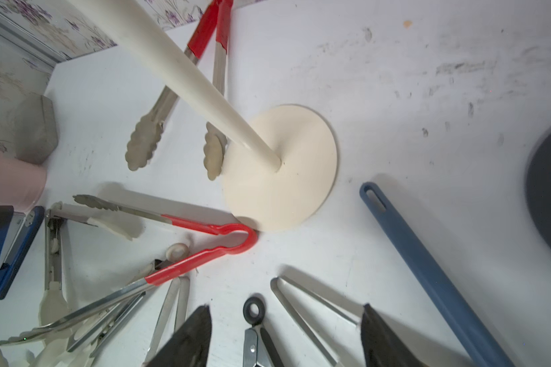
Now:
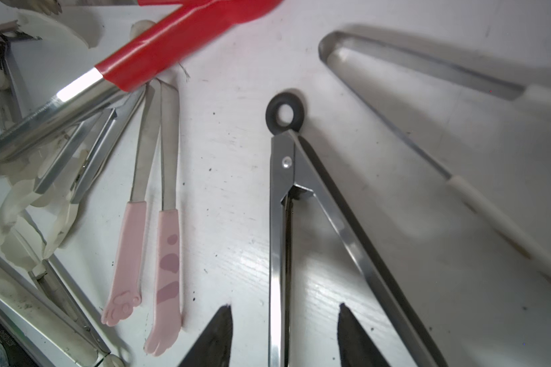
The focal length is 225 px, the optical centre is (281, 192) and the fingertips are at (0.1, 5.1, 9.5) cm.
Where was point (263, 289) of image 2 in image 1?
out of view
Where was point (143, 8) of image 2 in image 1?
[174, 226]
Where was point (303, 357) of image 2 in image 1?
out of view
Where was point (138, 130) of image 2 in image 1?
[160, 306]
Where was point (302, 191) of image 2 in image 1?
out of view
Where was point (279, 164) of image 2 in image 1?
[249, 349]
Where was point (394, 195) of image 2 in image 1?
out of view
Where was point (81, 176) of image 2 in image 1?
[106, 335]
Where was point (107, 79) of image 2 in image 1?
[149, 282]
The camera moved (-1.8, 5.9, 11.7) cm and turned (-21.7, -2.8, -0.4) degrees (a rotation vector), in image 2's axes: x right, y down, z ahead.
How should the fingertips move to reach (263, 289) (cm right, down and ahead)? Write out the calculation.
Match in image 1: out of view, so can't triangulate
Depth by eye ≈ 14.5 cm
Right of the camera ≈ -1.2 cm
Down from the camera ≈ 5.9 cm
Offset = (right, down, depth) - fingertips = (-1.2, 5.9, 14.5) - (0.1, 5.1, 9.5) = (-1.3, 0.8, 5.0) cm
Would the fingertips close on that exact spot? no
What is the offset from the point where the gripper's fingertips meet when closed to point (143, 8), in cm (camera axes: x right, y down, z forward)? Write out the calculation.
Match in image 1: (174, 226)
Lens distortion: small, but non-square pixels can throw off triangulation
Depth by eye ≈ 17.1 cm
Right of the camera ≈ -10.6 cm
Down from the camera ≈ -13.1 cm
Offset = (right, down, depth) - fingertips = (-10.6, -13.1, 17.1) - (0.1, 5.1, 9.5) = (-10.7, -18.2, 7.6) cm
Would the fingertips close on that exact spot? no
